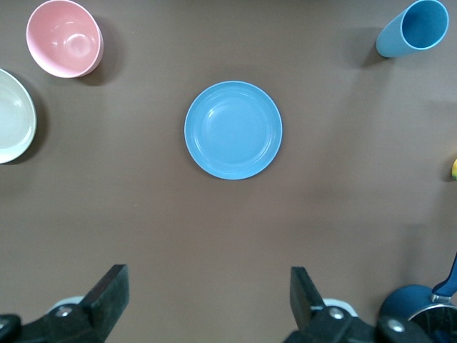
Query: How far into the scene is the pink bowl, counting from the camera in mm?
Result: 540
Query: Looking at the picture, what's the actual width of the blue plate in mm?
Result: 199
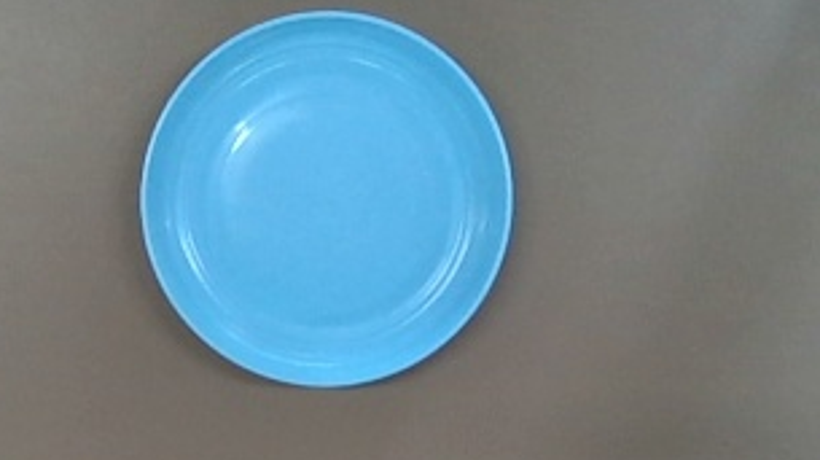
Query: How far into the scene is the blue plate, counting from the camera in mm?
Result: 576
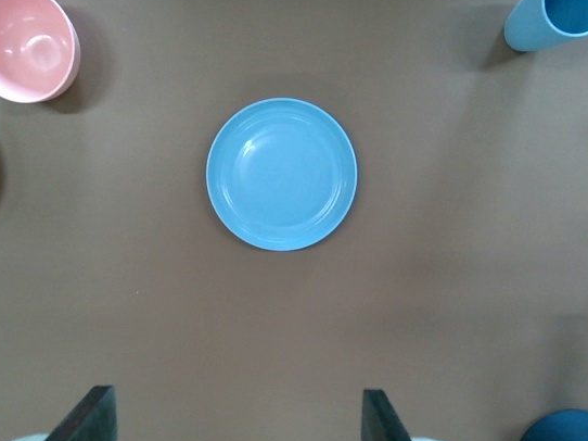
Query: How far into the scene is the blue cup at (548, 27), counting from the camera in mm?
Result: 455
